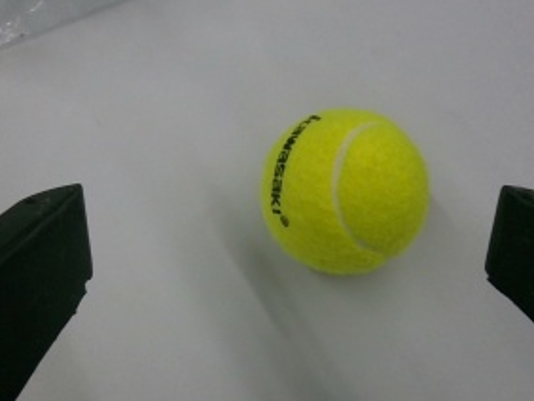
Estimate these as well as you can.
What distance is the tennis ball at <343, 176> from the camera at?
13.7 centimetres or so.

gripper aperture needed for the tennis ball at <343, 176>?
About 5.9 centimetres.

